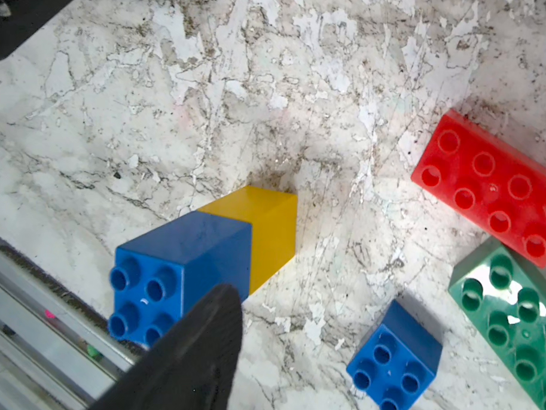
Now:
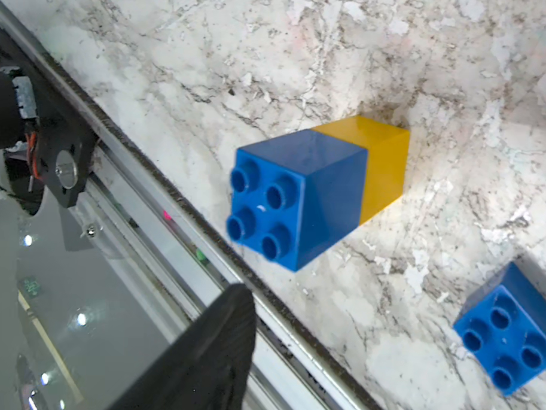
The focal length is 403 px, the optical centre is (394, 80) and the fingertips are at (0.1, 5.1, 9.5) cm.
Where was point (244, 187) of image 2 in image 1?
[125, 284]
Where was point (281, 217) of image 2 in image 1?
[163, 307]
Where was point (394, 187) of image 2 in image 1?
[287, 249]
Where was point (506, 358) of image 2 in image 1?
[393, 388]
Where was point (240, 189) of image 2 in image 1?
[121, 287]
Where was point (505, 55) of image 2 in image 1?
[371, 121]
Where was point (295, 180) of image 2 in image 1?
[174, 270]
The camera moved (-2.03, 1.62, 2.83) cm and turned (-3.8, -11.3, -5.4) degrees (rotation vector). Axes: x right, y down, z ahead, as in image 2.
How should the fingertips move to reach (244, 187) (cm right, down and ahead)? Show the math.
In image 1: (125, 284)
Lens distortion: small, but non-square pixels can throw off triangulation
Estimated depth: about 13.8 cm
Right of the camera: about -5.1 cm
Down from the camera: about 3.4 cm
From the fingertips = (right, down, depth) - fingertips = (-5.1, 3.4, 13.8) - (0.1, 5.1, 9.5) = (-5.2, -1.7, 4.3) cm
Would the fingertips close on that exact spot? no
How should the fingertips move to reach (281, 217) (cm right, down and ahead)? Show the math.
In image 1: (163, 307)
Lens distortion: small
Without the rotation = (163, 307) rotated by (3.8, 11.3, 5.4) degrees = (248, 239)
Disparity in x = 248 - 281 = -33 px
Pixels from centre = 248 - 394 = -146 px
Depth = (focal length * move right - pixels from centre * move ahead) / disparity = (403 * (-2.03) - (-146) * 2.83) / (-33) = (-818.09 - (-413.18)) / (-33) = -404.91 / (-33) = 12.3 cm
Right of the camera: about -3.5 cm
Down from the camera: about 3.9 cm
From the fingertips = (right, down, depth) - fingertips = (-3.5, 3.9, 12.3) - (0.1, 5.1, 9.5) = (-3.6, -1.2, 2.8) cm
Would the fingertips close on that exact spot? no
